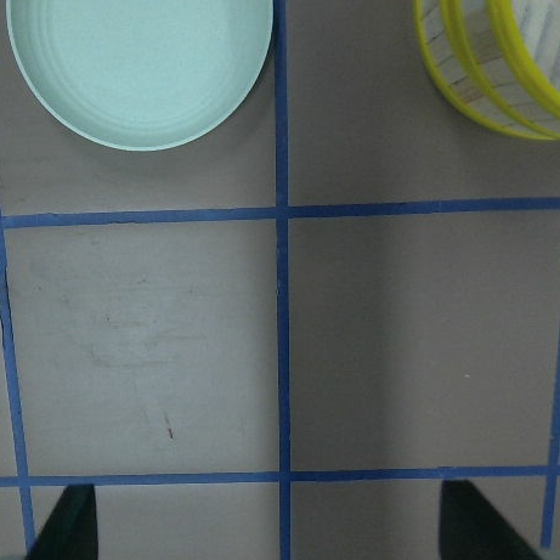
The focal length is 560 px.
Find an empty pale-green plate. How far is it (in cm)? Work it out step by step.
Location: (139, 61)
Endpoints: (23, 75), (258, 75)
Apparent size = 258 - 23 = 235 px
Actual size: about 17.9 cm
Distance from the camera = focal length * actual size / apparent size = 560 * 17.9 / 235 = 42.7 cm
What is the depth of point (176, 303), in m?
0.485
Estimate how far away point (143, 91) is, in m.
0.448
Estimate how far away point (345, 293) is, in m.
0.479
